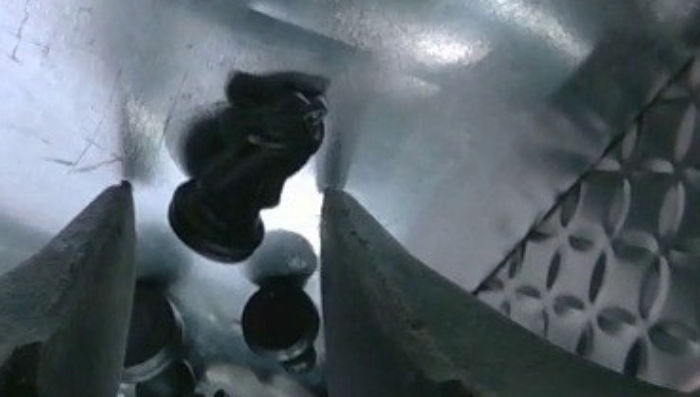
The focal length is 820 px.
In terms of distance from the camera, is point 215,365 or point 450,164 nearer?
point 450,164

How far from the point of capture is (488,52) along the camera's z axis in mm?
136

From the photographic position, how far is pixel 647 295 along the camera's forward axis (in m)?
0.133

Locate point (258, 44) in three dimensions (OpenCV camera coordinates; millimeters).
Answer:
(-15, -25, 132)

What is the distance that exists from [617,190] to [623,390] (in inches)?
3.17

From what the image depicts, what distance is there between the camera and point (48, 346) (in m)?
0.077

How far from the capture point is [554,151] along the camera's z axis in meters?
0.152

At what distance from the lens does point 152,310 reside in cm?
16.8

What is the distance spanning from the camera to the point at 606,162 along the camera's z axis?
15.2cm

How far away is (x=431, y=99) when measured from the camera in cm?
14.3

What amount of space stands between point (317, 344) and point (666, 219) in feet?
0.264

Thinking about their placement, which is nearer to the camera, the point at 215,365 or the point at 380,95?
the point at 380,95

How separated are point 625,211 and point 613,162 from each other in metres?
0.010

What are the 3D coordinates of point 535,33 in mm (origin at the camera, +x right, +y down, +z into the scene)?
(29, -27, 134)

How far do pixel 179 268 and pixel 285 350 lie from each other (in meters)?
0.028

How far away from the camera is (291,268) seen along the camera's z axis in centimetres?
17.2

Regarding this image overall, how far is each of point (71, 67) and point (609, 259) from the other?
0.095 metres

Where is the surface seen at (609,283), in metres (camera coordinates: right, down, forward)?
(0.041, 0.013, 0.142)

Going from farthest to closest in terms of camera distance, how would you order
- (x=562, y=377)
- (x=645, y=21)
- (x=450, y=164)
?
(x=450, y=164), (x=645, y=21), (x=562, y=377)

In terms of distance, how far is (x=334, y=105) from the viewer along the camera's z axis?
14.2 centimetres

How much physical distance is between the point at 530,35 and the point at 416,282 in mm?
51

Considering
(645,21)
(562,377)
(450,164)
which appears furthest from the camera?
(450,164)
